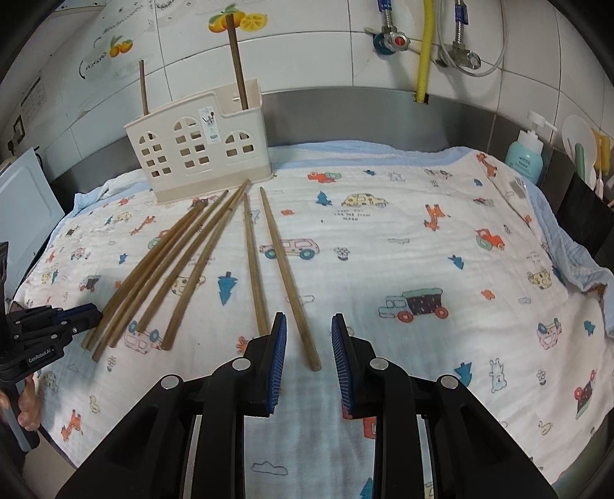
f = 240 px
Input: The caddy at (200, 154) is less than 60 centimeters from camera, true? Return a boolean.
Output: true
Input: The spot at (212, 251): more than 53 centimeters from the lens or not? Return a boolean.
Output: false
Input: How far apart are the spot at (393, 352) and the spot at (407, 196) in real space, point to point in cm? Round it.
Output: 20 centimeters
